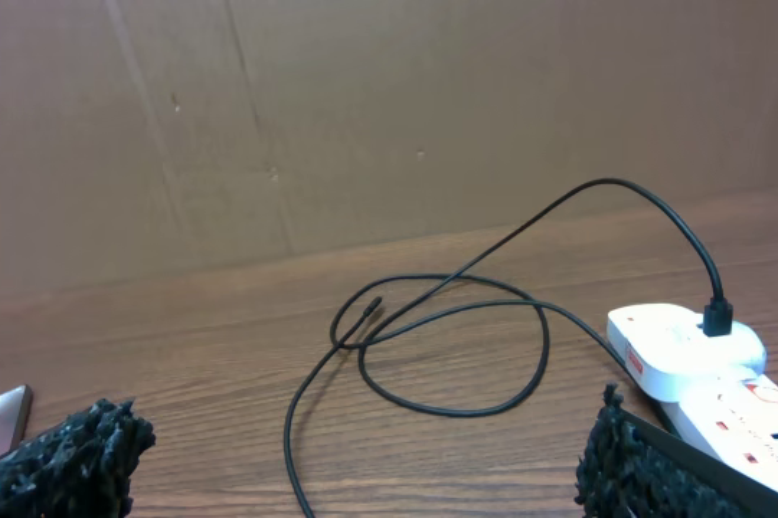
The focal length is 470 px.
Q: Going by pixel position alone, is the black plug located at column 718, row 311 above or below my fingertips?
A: Above.
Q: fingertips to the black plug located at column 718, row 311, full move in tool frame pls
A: Right by 8.4 in / down by 3.0 in / forward by 6.8 in.
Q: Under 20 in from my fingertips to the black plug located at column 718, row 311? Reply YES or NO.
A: YES.
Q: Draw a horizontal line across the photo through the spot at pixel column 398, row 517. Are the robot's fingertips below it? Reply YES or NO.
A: NO.
